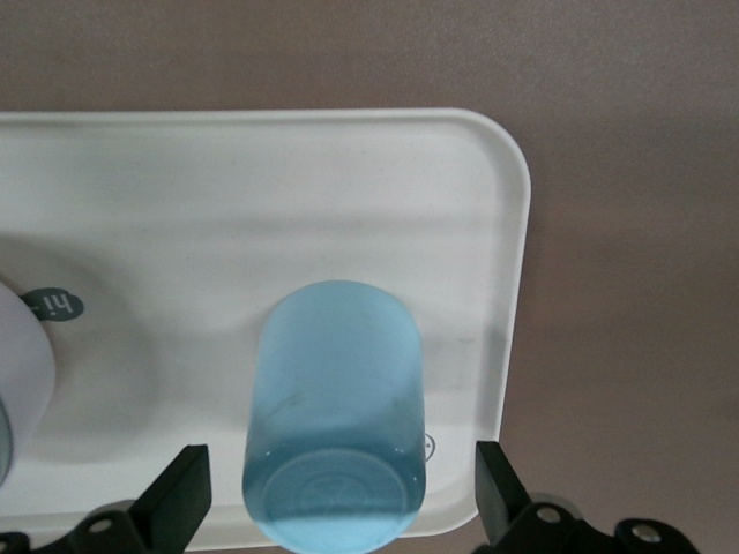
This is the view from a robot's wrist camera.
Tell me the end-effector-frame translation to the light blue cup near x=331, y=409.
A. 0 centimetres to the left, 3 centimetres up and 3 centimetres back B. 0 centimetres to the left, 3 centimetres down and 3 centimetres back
A.
